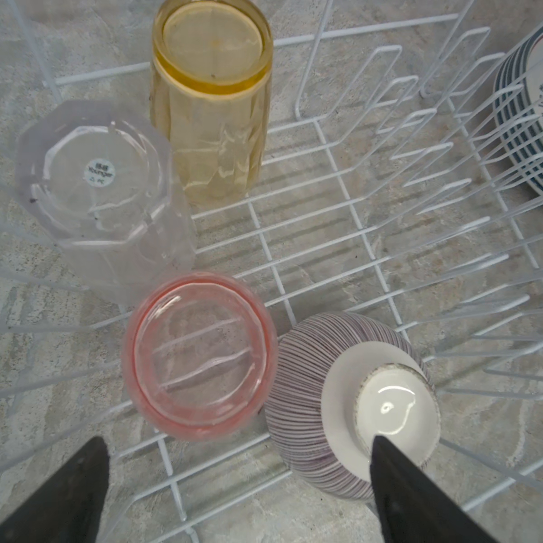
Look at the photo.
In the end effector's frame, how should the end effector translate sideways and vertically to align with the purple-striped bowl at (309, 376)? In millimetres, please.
Right: 42 mm / down: 38 mm
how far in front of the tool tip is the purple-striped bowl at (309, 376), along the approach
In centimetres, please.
Approx. 7.1 cm
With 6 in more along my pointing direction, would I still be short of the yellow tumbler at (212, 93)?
No
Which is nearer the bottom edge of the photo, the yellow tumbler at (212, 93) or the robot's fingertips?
The robot's fingertips
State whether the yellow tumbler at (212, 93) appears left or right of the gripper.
Left
